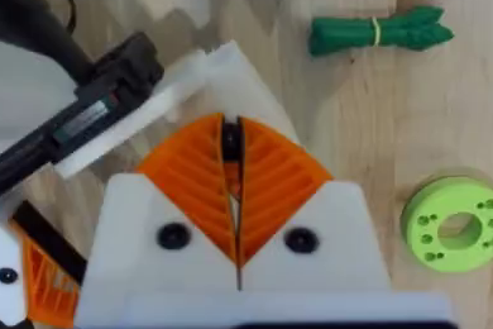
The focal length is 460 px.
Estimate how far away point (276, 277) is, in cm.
12.8
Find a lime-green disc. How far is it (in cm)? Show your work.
Position in the image: (459, 252)
Edge pixels: (420, 260), (491, 189)
Size in pixels = sqrt((491 - 420)**2 + (260 - 189)**2) = 100 px
True size ~ 8.6 cm
Depth = focal length * true size / size in pixels = 460 * 8.6 / 100 = 39.6 cm
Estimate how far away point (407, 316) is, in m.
0.092
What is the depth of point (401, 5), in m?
0.354
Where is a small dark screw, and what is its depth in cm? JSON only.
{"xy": [172, 234], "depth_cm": 13.7}
